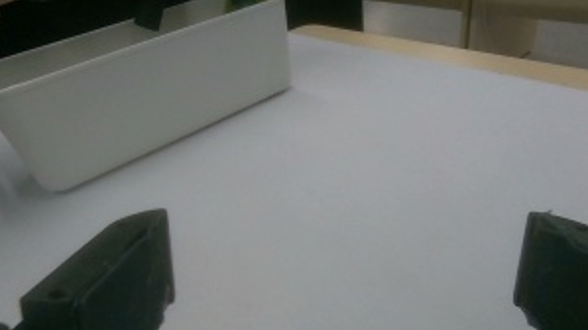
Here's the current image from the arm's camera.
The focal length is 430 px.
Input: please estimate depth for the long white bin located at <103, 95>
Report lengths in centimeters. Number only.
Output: 33.8
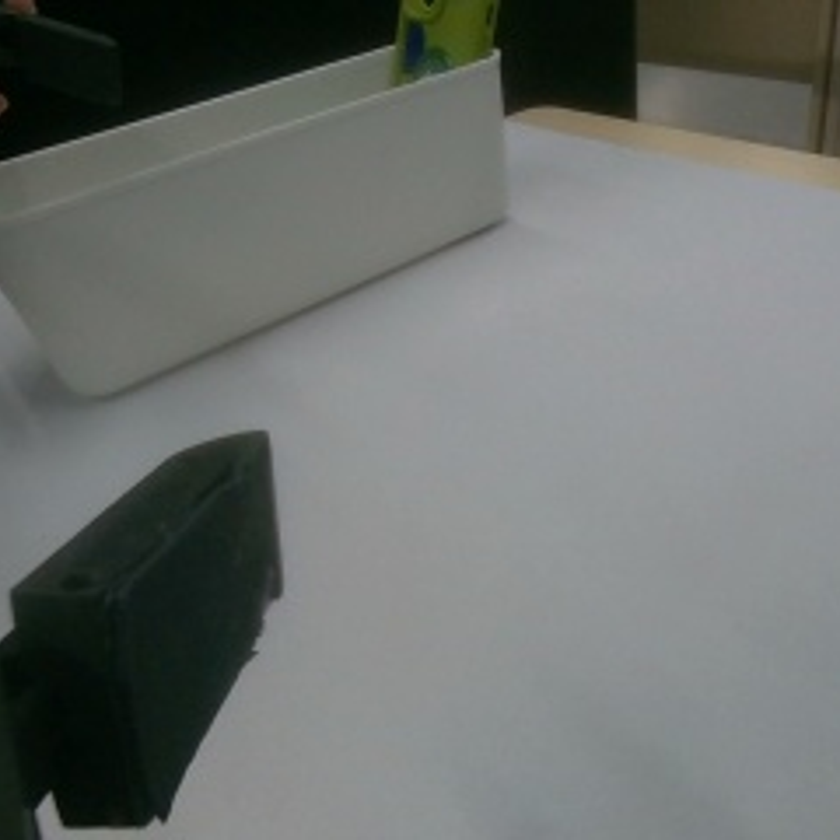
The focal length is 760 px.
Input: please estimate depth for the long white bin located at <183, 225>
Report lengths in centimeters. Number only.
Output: 34.3
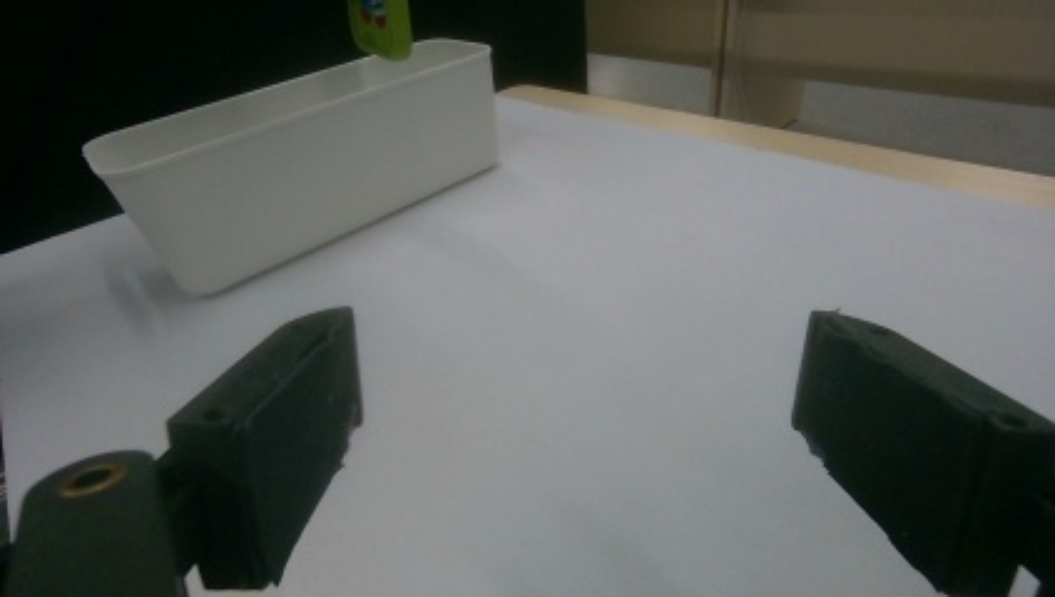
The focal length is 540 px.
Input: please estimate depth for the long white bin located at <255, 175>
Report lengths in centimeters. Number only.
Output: 33.7
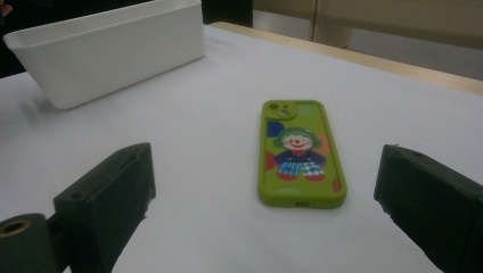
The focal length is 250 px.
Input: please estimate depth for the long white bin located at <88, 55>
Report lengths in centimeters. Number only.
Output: 33.4
